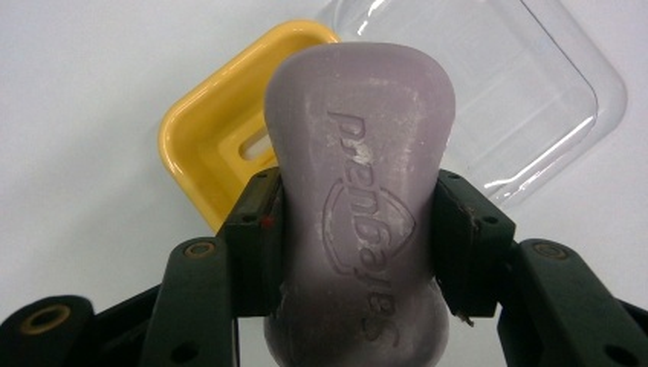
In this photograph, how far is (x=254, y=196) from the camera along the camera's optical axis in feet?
0.28

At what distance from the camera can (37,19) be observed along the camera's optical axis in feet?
0.58

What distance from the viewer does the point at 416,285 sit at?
0.08 meters

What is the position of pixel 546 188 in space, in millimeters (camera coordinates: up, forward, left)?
(-3, 174, -117)

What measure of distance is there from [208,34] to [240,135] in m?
0.06

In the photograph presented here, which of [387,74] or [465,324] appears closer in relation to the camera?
[387,74]

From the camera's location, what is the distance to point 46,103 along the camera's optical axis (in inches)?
7.03

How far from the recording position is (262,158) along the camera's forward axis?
164 millimetres

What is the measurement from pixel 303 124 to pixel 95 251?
0.17 meters

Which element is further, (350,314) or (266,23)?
(266,23)

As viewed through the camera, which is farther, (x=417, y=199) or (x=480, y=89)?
(x=480, y=89)

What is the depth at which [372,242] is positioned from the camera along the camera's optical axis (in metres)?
0.08

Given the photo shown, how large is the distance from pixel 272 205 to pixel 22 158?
183 millimetres

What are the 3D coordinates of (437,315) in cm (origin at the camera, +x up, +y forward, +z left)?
(-3.2, 8.0, -2.8)

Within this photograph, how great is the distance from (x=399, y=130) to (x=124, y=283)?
17.6 cm

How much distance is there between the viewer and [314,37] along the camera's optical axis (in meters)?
0.14

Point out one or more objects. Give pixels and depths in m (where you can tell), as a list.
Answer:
- clear lid [495, 92]
- yellow soap dish [222, 144]: 0.161 m

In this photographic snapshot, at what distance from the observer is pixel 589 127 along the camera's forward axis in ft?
0.56
